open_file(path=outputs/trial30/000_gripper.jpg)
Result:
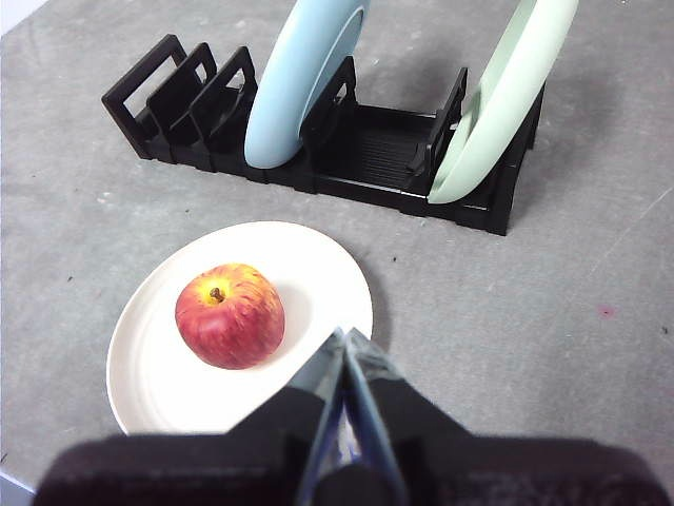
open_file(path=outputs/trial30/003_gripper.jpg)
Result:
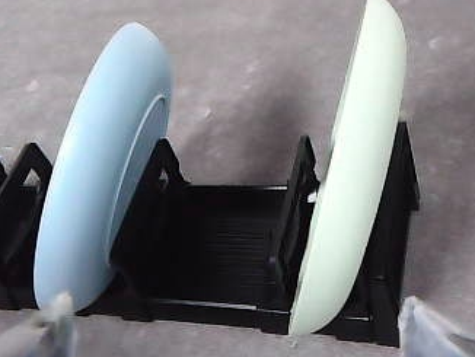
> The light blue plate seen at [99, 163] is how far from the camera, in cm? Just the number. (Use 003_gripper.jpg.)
35.5
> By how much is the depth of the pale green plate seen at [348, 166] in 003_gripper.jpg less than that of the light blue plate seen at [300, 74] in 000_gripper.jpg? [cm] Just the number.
4.5
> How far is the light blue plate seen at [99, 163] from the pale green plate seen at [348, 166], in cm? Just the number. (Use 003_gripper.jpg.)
14.1
